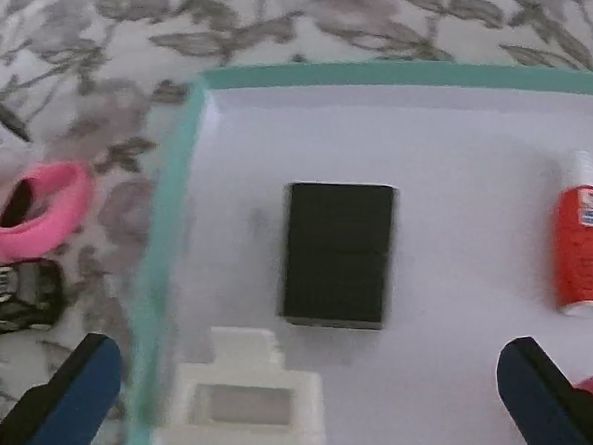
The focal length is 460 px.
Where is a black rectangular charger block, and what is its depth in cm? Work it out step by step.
Pixel: (339, 253)
Opposite edges: (334, 328), (342, 184)
Span in the image = sqrt((342 - 334)^2 + (328 - 184)^2) = 144 px
Actual span: about 5.2 cm
Depth = focal length * actual span / span in the image = 460 * 5.2 / 144 = 16.6 cm
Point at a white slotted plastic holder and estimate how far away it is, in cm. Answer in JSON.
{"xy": [247, 409], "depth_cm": 14.4}
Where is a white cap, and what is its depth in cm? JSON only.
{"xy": [578, 169], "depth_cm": 17.3}
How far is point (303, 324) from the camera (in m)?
0.17
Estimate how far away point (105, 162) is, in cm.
22.7
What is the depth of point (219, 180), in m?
0.21
